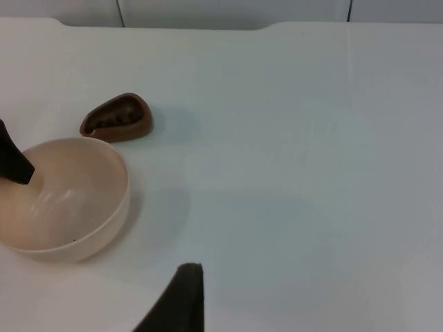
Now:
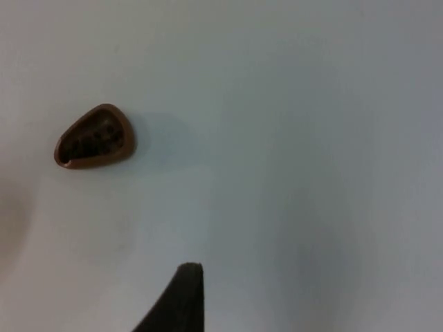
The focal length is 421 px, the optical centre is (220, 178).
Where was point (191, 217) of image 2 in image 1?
[198, 178]
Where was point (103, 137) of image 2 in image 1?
[124, 120]
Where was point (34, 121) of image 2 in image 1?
[65, 112]
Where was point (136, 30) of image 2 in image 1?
[159, 57]
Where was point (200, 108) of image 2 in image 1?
[210, 104]
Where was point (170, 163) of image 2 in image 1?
[181, 140]
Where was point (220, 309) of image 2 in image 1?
[223, 248]
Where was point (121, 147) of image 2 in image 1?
[140, 122]
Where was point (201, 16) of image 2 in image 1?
[213, 49]
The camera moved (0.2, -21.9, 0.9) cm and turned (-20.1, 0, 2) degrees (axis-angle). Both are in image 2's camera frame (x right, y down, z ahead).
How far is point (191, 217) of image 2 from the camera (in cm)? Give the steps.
Same point in image 1: (198, 178)
Lens distortion: small
With the camera's turn undone = (198, 178) rotated by (20.1, 0, -2) degrees = (194, 25)
Disparity in y = 25 − 217 = -192 px
Pixels from centre = 25 − 178 = -153 px
Depth = (focal length × move down − pixels from centre × move ahead) ÷ disparity = (421 × (-21.9) − (-153) × 0.9) ÷ (-192) = (-9219.9 − (-137.7)) ÷ (-192) = -9082.2 ÷ (-192) = 47.3 cm
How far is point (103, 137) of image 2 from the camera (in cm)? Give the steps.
Same point in image 1: (124, 120)
Lens distortion: small
With the camera's turn undone = (124, 120) rotated by (20.1, 0, -2) degrees = (108, -41)
Disparity in y = -41 − 137 = -178 px
Pixels from centre = -41 − 178 = -219 px
Depth = (focal length × move down − pixels from centre × move ahead) ÷ disparity = (421 × (-21.9) − (-219) × 0.9) ÷ (-178) = (-9219.9 − (-197.1)) ÷ (-178) = -9022.8 ÷ (-178) = 50.7 cm
